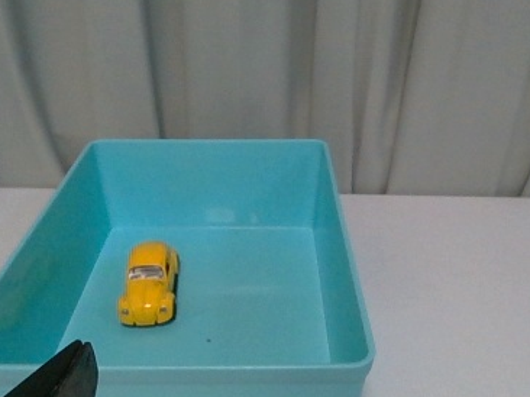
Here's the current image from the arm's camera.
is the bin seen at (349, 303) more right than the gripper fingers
yes
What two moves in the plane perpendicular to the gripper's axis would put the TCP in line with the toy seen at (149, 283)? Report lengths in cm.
left 10cm and down 21cm
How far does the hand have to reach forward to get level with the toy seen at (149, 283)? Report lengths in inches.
roughly 12in
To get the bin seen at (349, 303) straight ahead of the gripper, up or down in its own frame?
down
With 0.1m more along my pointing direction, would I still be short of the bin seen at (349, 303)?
yes
